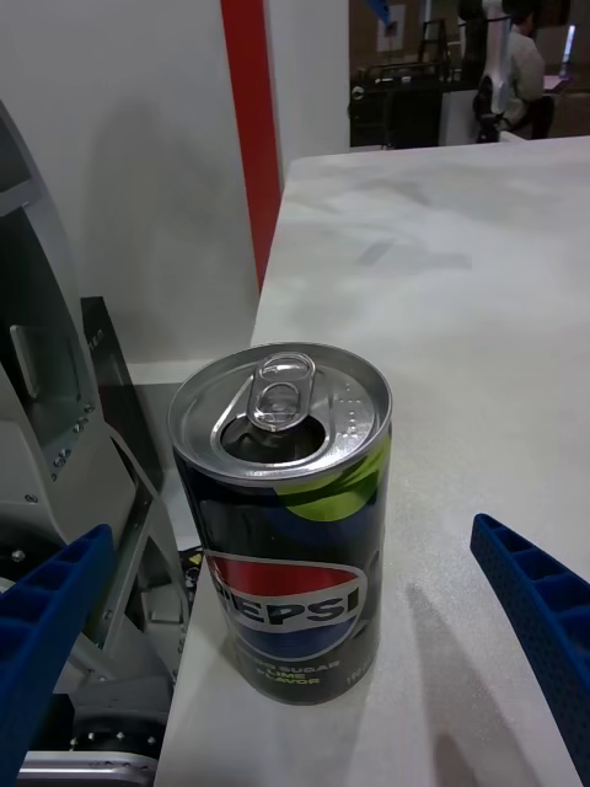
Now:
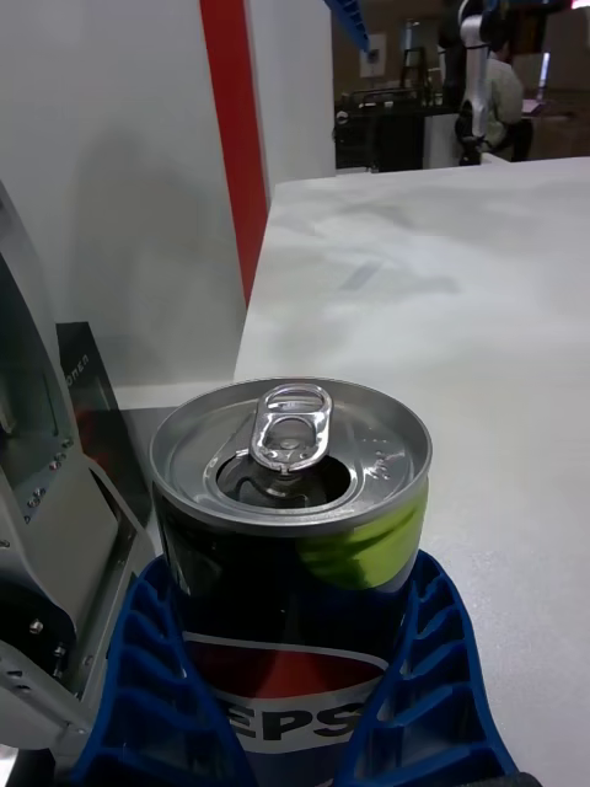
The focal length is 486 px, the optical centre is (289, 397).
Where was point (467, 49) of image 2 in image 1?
[489, 22]
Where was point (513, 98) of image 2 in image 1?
[533, 75]
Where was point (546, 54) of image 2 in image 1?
[571, 27]
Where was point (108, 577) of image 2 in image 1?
[127, 538]
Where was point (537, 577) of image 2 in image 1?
[538, 530]
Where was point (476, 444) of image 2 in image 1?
[484, 411]
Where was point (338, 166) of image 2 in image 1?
[353, 143]
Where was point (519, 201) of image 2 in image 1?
[535, 179]
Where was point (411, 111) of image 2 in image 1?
[428, 86]
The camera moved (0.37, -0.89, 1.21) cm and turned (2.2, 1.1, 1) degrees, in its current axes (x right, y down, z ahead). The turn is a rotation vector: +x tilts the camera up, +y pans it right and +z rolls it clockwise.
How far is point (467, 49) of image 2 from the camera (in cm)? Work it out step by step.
Same point in image 1: (489, 22)
Lens distortion: too large to triangulate
Depth by eye ≈ 210.7 cm
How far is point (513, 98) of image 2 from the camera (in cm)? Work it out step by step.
Same point in image 1: (533, 75)
Lens distortion: too large to triangulate
Depth by eye ≈ 308.5 cm
